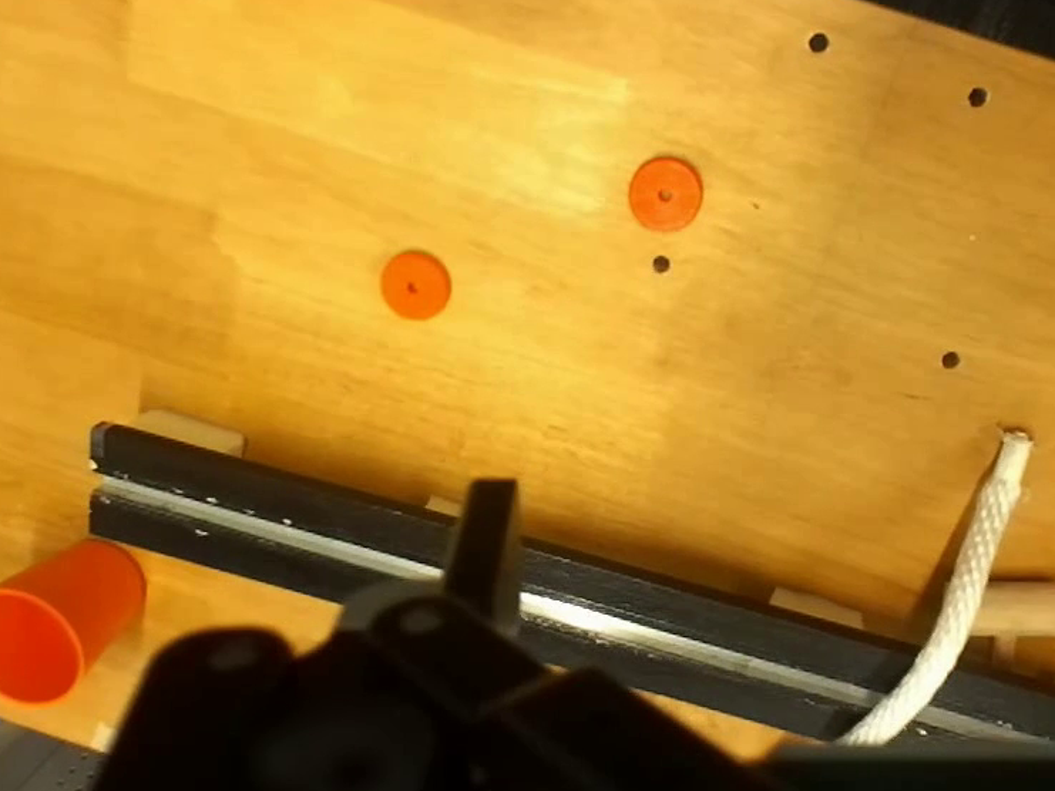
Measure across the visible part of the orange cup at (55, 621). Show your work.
Real size ≈ 7.0 cm
Opposite edges: (28, 567), (82, 673)
Size in the image = √((82 − 28)² + (673 − 567)²) = 119 px
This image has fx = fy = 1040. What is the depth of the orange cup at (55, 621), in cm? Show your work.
Depth = focal length × real size / size in the image = 1040 × 7.0 / 119 = 61.2 cm
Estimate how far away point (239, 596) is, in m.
0.67
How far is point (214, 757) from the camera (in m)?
0.09
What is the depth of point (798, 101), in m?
0.52
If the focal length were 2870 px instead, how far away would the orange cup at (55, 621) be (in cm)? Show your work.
Depth = focal length × real size / size in the image = 2870 × 7.0 / 119 = 168.8 cm
